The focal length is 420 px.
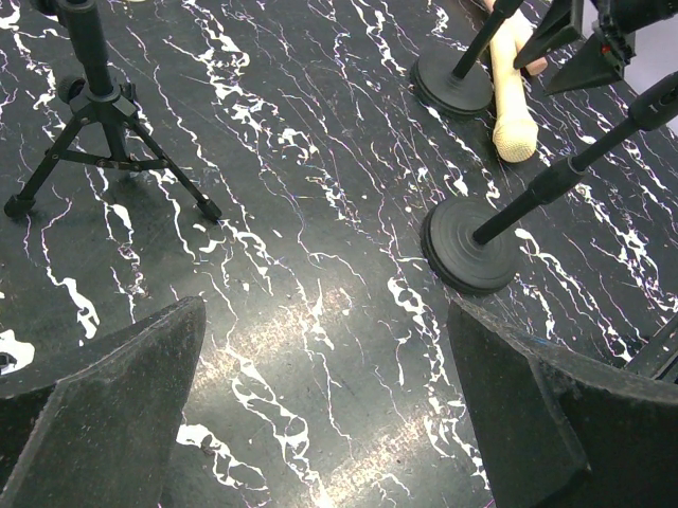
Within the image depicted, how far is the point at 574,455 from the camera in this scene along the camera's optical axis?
7.3cm

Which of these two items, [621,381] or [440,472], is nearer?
[621,381]

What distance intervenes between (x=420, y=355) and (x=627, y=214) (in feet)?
1.207

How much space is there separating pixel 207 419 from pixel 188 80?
1.088 ft

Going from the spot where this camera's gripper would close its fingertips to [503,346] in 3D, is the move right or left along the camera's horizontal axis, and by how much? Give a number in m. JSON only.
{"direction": "right", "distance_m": 0.045}

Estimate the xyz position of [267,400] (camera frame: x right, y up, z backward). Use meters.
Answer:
(-0.050, -0.112, -0.325)

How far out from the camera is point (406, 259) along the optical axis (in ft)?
1.350

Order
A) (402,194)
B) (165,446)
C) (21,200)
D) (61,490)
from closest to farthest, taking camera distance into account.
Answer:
(61,490)
(165,446)
(21,200)
(402,194)

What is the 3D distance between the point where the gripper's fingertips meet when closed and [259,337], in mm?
208

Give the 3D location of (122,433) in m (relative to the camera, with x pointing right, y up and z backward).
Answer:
(-0.046, -0.039, -0.091)

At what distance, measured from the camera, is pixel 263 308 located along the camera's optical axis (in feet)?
1.160

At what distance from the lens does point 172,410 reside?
0.120 metres

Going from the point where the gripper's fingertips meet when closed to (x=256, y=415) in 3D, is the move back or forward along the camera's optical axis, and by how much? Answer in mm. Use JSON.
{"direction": "forward", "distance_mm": 170}

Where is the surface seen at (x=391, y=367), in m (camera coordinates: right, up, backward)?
(0.053, -0.097, -0.363)

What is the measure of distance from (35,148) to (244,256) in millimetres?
203

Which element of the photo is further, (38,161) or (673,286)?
(673,286)

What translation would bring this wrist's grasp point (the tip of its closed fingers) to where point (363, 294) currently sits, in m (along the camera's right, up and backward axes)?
(0.032, -0.016, -0.234)

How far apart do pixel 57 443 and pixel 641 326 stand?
1.828ft

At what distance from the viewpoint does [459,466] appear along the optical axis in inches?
13.57

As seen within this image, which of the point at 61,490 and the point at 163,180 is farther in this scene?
the point at 163,180

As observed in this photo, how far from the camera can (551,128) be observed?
556mm

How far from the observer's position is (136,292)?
0.331 m

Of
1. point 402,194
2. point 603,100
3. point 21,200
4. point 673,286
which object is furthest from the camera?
point 603,100

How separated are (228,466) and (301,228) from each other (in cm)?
20.9

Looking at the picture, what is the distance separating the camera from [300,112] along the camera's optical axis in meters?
0.450

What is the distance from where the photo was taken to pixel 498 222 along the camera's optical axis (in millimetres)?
386

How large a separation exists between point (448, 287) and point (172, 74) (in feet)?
1.171
